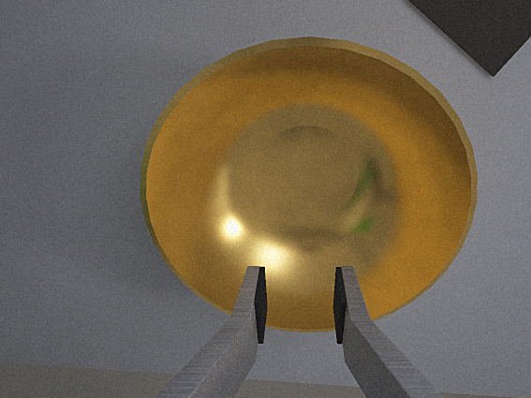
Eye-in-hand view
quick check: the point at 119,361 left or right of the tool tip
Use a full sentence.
Horizontally, the point at 119,361 is offset from the gripper to the left.

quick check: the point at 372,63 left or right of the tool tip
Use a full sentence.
Horizontally, the point at 372,63 is offset from the gripper to the right.

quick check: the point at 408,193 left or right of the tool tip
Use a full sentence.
Horizontally, the point at 408,193 is offset from the gripper to the right.

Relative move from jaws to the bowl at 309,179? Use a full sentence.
In the tool frame, the bowl is offset from the fingertips by 0.006m right, 0.001m up and 0.108m forward.

